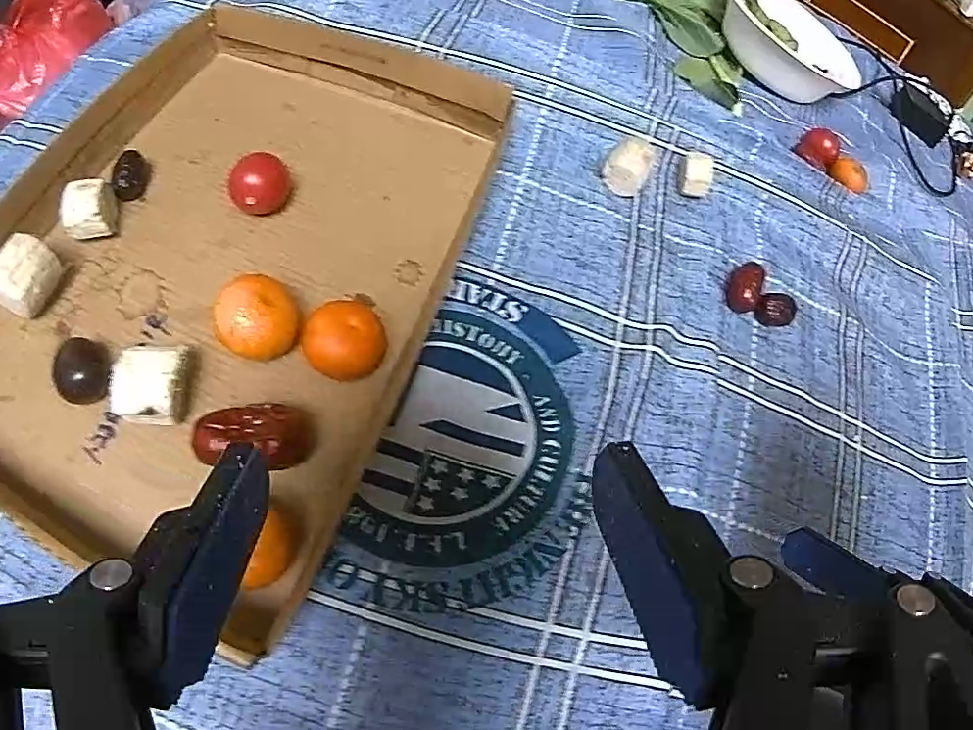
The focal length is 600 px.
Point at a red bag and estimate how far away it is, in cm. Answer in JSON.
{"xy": [50, 24], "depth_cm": 57.9}
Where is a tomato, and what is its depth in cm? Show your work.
Pixel: (257, 182)
Endpoints: (227, 183), (291, 183)
Apparent size = 291 - 227 = 64 px
Actual size ≈ 3.1 cm
Depth = focal length · actual size / apparent size = 600 · 3.1 / 64 = 29.1 cm
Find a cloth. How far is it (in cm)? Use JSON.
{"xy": [463, 722], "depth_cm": 18.3}
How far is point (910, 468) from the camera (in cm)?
26.6
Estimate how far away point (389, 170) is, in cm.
32.2
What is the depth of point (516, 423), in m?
0.256
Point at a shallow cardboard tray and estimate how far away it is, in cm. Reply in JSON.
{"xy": [387, 138], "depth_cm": 33.5}
